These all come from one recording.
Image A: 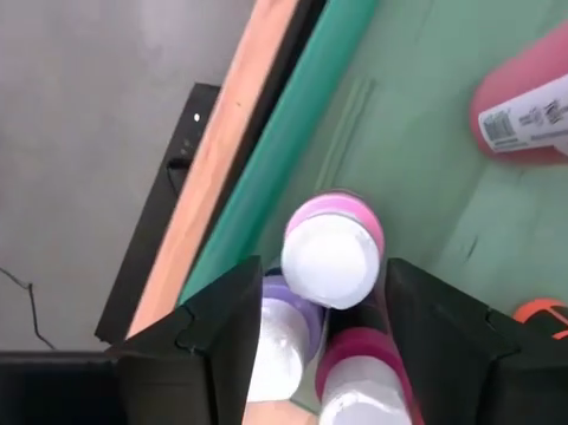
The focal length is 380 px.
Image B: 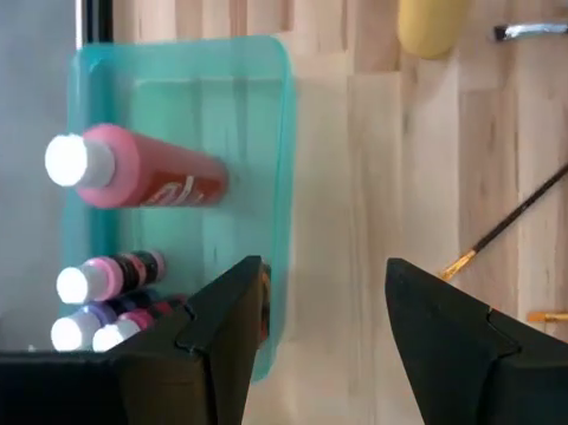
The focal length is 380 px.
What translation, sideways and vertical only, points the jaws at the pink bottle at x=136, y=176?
10.1 cm left and 0.1 cm up in the gripper's own frame.

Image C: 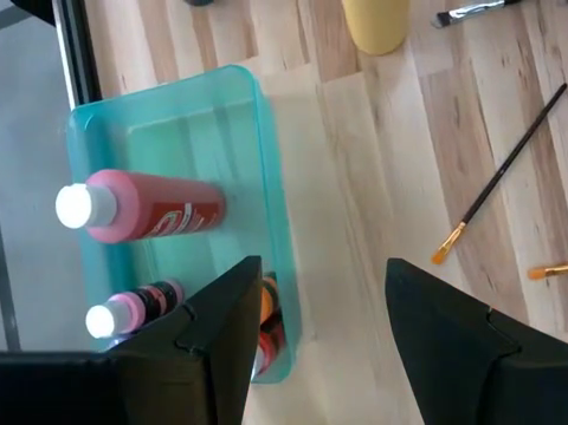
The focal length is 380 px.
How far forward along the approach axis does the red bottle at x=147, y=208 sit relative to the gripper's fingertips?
About 14.8 cm, forward only.

